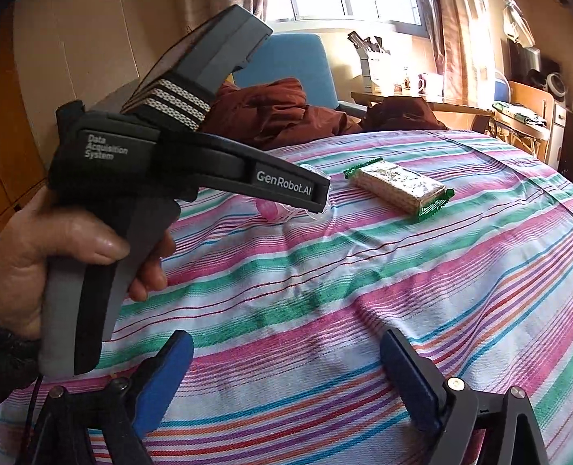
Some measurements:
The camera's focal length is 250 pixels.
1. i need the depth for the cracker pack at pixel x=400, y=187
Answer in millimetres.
~206mm
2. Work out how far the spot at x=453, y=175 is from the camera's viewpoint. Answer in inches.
~10.0in
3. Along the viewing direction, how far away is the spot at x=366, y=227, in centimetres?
~19.3cm
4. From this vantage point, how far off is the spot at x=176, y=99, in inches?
~3.0in
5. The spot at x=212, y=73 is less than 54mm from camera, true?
no
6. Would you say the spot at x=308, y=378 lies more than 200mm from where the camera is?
no
